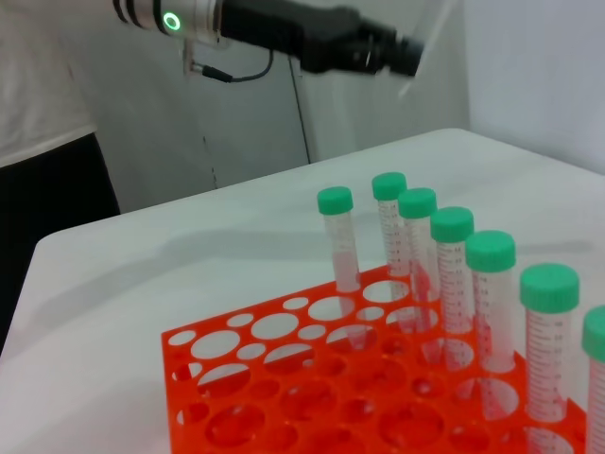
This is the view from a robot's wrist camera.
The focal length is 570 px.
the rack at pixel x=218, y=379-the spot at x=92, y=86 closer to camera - The rack at pixel x=218, y=379
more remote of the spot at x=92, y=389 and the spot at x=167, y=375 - The spot at x=92, y=389
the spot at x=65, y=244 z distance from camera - 69 centimeters
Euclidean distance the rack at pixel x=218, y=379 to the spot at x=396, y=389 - 9 centimeters
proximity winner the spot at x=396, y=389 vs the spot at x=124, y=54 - The spot at x=396, y=389
